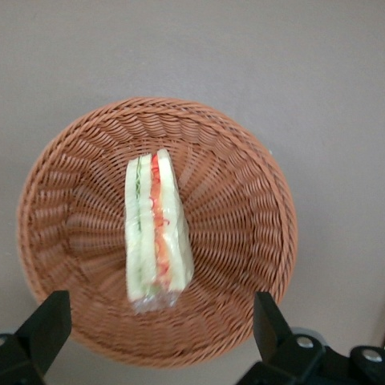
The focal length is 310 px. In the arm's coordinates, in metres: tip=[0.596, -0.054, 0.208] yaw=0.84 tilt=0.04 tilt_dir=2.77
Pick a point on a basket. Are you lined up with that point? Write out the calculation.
Basket: at (249, 240)
Spot straight below the gripper: (174, 241)
Gap right in the image ≈ 0.082 m
Gap up in the image ≈ -0.024 m
Image right, in the arm's axes = (cos(yaw), sin(yaw)) = (cos(0.84), sin(0.84)) = (0.667, 0.745)
Image up, in the arm's axes = (-sin(yaw), cos(yaw)) = (-0.745, 0.667)
Move = gap right × image right + gap up × image up = 0.082 × (0.667, 0.745) + (-0.024) × (-0.745, 0.667) = (0.073, 0.045) m
New position = tip + move = (0.596, -0.054) + (0.073, 0.045) = (0.669, -0.009) m
Length of the move = √(0.073² + 0.045²) = 0.086 m
Lined up (within 0.02 m)? 0.086 ≥ 0.02, so no
